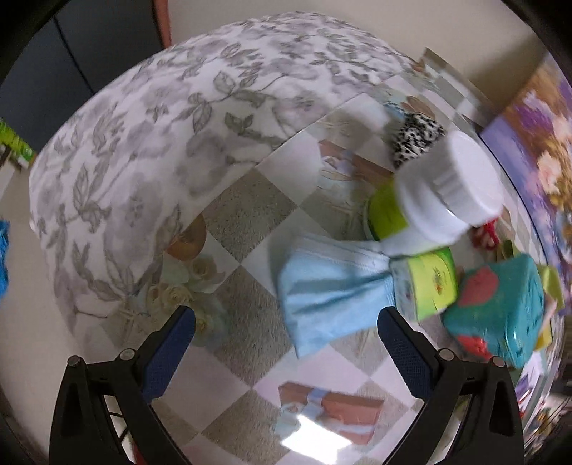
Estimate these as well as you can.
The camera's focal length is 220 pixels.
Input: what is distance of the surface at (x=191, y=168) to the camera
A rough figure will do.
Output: Approx. 6 inches.
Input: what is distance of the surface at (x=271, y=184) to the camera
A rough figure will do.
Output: Approx. 7 inches.
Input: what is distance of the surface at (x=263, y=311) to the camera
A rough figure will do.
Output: Approx. 6 inches.
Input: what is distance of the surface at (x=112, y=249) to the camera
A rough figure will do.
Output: Approx. 6 inches.
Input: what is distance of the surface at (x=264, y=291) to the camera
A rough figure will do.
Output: Approx. 6 inches.
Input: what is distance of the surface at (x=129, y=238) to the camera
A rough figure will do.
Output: Approx. 6 inches.
